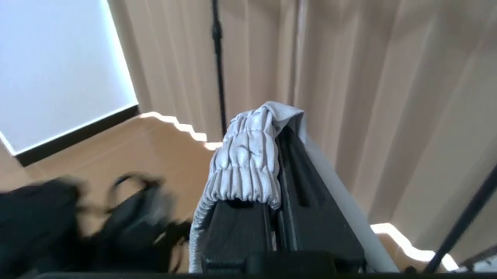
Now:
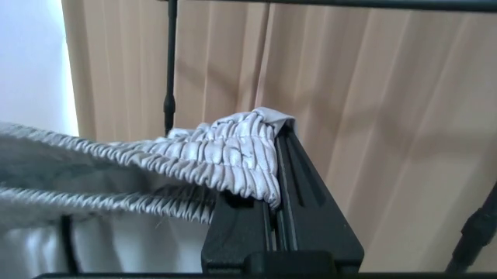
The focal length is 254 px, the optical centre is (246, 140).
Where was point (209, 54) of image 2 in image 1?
out of view
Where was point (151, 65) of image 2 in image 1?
out of view
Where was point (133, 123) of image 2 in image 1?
[181, 61]
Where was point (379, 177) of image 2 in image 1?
[439, 77]
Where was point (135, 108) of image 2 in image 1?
[181, 45]
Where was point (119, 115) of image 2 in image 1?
[168, 55]
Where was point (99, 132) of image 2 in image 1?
[151, 76]
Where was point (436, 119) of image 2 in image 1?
out of view
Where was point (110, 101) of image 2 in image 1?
[157, 43]
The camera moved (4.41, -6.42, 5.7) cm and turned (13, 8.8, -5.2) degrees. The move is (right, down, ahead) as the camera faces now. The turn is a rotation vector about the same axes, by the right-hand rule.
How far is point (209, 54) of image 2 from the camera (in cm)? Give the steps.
Same point in image 1: out of view, so can't triangulate
Depth ≈ 80.5 cm
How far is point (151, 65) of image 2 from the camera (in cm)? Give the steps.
Same point in image 1: out of view, so can't triangulate
Depth ≈ 96.8 cm
